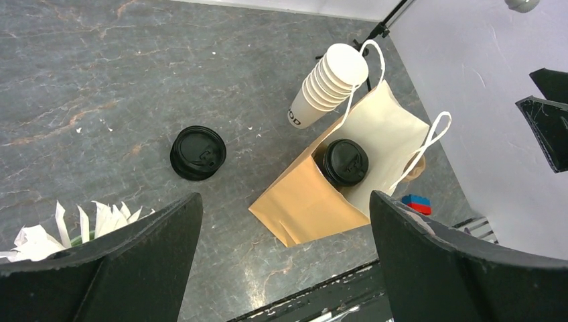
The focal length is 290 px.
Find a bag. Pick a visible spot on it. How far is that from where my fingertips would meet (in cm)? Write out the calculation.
Where the fingertips would meet: at (284, 198), depth ~ 14.9 cm
Bag: at (302, 209), depth ~ 43.6 cm
Forward = object depth - fingertip depth = 43.6 - 14.9 = 28.7 cm
Right of the fingertips ~ 2.3 cm
Down from the fingertips ~ 5.3 cm
Straight-line distance = sqrt(forward**2 + right**2 + down**2) = sqrt(28.7**2 + 2.3**2 + 5.3**2) = 29.3 cm
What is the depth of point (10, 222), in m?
0.42
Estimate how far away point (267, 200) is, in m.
0.50
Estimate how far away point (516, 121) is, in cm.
74.7
